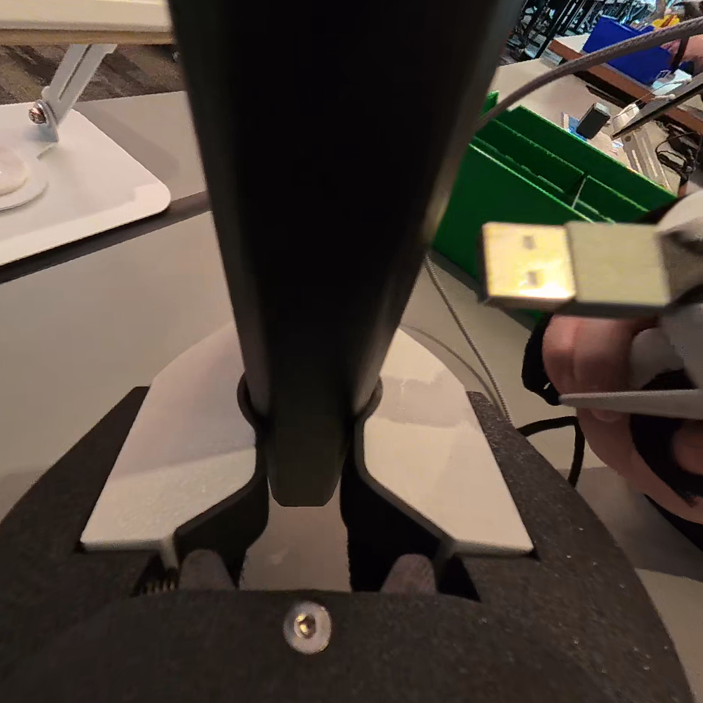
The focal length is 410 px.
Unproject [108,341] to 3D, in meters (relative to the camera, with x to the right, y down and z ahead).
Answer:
(-0.147, -0.007, 0.228)

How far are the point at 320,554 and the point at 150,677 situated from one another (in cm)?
17.8

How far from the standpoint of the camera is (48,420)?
0.191m

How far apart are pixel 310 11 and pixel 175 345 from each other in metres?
0.243

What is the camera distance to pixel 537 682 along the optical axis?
0.048 m

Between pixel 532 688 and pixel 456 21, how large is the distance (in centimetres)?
6.5

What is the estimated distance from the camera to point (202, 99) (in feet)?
0.112

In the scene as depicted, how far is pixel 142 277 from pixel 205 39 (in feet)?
0.890

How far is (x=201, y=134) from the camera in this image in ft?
0.122

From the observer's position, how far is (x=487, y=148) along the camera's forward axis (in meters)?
0.521

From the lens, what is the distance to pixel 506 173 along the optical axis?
34.2cm

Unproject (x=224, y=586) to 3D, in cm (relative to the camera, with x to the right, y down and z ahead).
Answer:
(-1.8, 3.3, 5.6)

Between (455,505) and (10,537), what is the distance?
0.071m

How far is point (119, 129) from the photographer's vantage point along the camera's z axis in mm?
351

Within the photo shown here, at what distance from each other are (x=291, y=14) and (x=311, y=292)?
0.027 metres

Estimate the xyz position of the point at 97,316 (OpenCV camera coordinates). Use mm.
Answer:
(-159, -22, 235)

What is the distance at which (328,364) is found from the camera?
0.211ft

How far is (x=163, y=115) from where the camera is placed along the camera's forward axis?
391 mm
